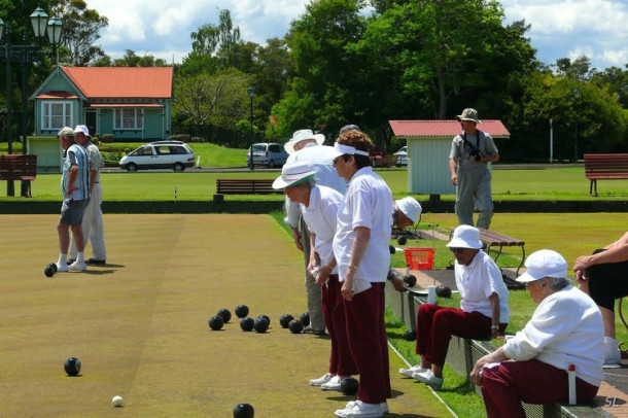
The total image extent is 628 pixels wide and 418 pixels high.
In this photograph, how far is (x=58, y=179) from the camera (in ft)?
129

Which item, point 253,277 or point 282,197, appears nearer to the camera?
point 253,277

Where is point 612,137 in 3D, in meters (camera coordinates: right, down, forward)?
(17.28, -4.15, 64.31)

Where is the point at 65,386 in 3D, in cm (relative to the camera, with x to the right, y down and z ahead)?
(-156, 111, 695)

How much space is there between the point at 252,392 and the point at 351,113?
6050cm

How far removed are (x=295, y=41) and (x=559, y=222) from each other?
50.4 m

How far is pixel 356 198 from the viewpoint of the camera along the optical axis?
6047 mm

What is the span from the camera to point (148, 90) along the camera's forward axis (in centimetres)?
7194

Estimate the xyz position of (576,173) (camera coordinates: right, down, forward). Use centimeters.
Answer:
(1025, -139, 4341)

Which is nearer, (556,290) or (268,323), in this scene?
(556,290)

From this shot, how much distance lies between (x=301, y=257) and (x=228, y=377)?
23.9 feet

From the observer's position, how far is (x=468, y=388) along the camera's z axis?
6.70 m

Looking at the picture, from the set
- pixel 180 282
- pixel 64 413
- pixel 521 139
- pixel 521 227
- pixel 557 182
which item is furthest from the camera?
pixel 521 139

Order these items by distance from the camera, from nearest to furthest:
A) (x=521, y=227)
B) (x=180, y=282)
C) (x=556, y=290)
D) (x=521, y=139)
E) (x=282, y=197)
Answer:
(x=556, y=290), (x=180, y=282), (x=521, y=227), (x=282, y=197), (x=521, y=139)

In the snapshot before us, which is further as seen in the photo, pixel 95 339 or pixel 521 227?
pixel 521 227

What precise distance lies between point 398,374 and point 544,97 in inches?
2247

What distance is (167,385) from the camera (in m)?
6.98

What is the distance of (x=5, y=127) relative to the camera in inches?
2808

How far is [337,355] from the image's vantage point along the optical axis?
6969 millimetres

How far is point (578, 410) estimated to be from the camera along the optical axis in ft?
16.3

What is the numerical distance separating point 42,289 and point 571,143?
5452cm

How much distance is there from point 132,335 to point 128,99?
209ft

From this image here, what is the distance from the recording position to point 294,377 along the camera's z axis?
7.22 meters
